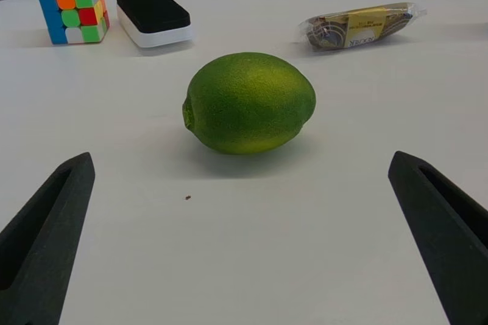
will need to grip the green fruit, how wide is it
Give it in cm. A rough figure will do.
It measures about 9 cm.
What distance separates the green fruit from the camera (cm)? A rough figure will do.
About 24 cm.
